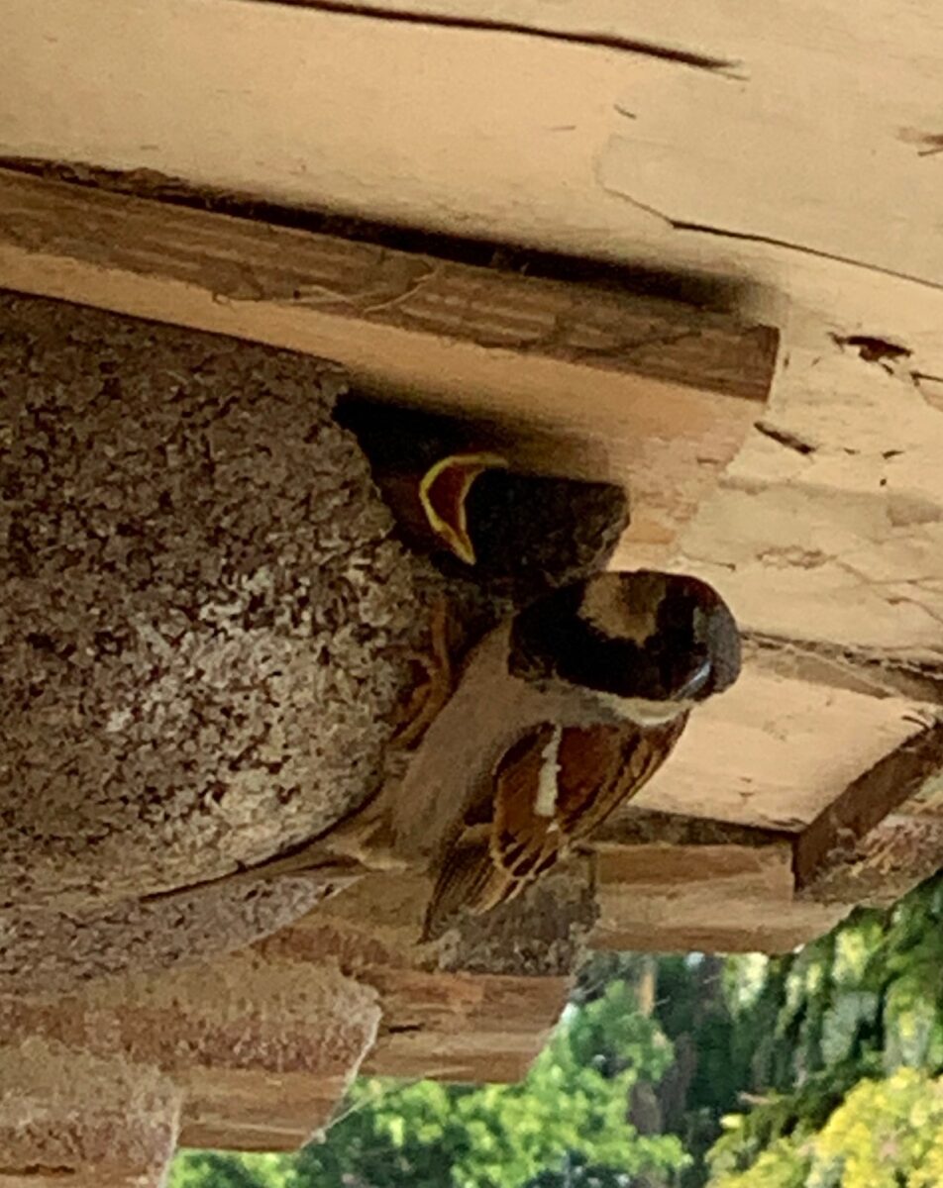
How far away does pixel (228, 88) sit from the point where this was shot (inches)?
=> Approx. 24.1 inches.
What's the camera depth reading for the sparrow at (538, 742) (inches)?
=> Approx. 27.6 inches.
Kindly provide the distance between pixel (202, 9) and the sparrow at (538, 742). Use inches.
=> Approx. 7.5 inches.
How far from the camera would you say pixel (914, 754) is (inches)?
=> Approx. 33.8 inches.
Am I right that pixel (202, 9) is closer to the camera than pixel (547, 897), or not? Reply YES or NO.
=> YES.
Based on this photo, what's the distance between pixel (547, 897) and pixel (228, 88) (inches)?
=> Approx. 12.9 inches.
